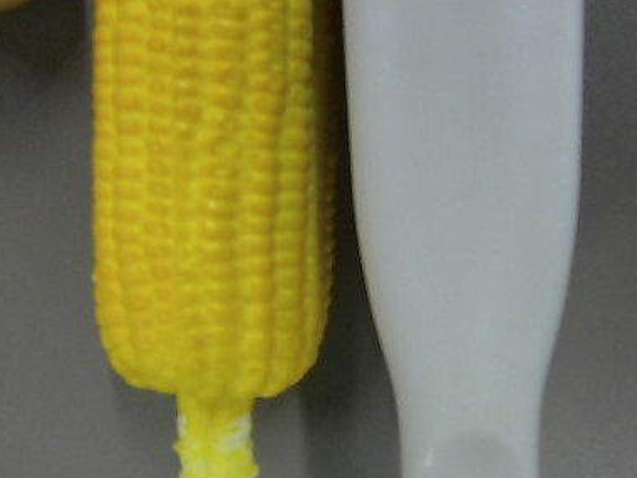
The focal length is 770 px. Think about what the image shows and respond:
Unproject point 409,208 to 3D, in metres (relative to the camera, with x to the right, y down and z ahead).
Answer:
(0.015, -0.005, 0.124)

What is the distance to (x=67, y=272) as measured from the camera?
0.208 m

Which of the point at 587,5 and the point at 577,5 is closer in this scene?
the point at 577,5

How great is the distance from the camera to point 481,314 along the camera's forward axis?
0.399 ft

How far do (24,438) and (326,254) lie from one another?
0.345ft

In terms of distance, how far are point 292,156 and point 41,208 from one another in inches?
3.17

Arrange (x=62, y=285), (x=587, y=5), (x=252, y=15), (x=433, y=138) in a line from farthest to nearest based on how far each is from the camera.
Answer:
(x=62, y=285) → (x=587, y=5) → (x=252, y=15) → (x=433, y=138)

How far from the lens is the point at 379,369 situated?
8.02 inches

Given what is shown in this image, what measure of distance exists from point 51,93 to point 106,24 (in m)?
0.046

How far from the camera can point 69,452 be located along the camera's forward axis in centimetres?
21.5

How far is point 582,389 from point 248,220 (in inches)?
4.08

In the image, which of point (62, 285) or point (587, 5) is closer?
point (587, 5)

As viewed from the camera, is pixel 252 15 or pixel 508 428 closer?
pixel 508 428

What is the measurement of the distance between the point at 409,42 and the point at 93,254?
11.7 centimetres

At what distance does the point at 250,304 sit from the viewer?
6.28 inches

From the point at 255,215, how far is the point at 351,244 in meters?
0.046

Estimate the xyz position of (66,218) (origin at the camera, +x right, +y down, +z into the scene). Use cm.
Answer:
(-6.4, -0.5, 20.7)

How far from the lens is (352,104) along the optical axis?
0.131 meters

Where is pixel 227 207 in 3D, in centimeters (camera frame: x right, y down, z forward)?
(-1.8, -0.6, 15.7)

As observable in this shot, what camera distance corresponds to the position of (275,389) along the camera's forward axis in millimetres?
169

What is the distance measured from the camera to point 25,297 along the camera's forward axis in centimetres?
21.0

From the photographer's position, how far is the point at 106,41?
164 millimetres

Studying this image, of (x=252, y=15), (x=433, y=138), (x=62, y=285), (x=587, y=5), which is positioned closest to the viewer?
(x=433, y=138)
